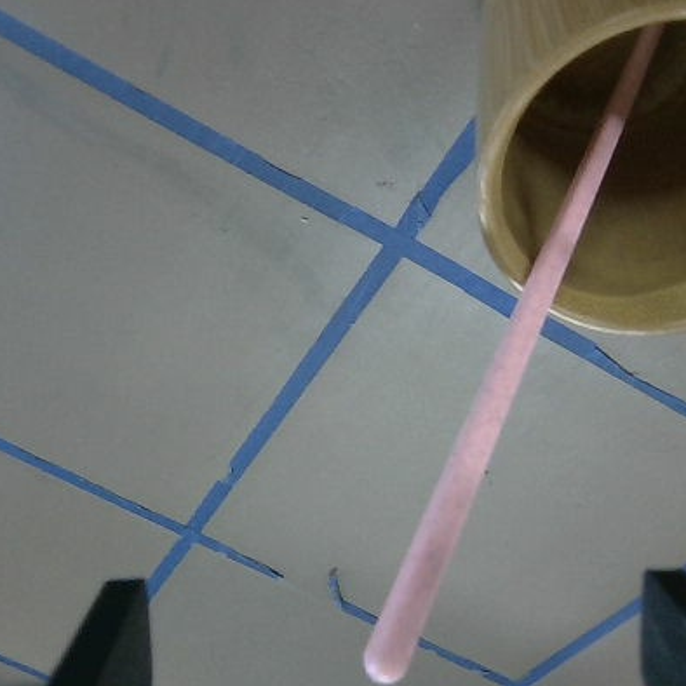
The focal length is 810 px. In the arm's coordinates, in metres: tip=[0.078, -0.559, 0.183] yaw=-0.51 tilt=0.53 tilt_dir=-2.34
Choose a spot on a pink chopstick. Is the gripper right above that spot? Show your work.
Pink chopstick: pixel (394, 638)
Spot straight below the gripper: (391, 596)
Offset right in the picture ≈ 0.001 m
Offset up in the picture ≈ 0.000 m
Picture right, in the arm's axes = (cos(yaw), sin(yaw)) = (cos(-0.51), sin(-0.51)) = (0.873, -0.488)
Picture up, in the arm's axes = (-sin(yaw), cos(yaw)) = (0.488, 0.873)
Move = offset right × picture right + offset up × picture up = 0.001 × (0.873, -0.488) + 0.000 × (0.488, 0.873) = (0.001, 0.000) m
Target = tip + move = (0.078, -0.559) + (0.001, 0.000) = (0.079, -0.559) m
Distance to move = √(0.001² + 0.000²) = 0.001 m
Lined up (within 0.02 m)? 0.001 < 0.02, so yes
